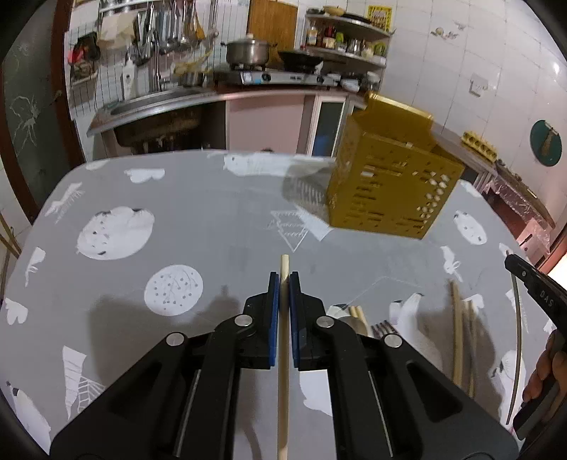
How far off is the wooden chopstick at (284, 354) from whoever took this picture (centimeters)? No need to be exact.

10cm

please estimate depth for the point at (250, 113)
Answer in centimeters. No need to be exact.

100cm

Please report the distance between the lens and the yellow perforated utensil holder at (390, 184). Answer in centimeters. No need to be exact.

23cm

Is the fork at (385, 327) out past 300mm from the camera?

no

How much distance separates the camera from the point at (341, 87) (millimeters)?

1381mm

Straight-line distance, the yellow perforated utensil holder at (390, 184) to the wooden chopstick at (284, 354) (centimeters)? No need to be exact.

21cm

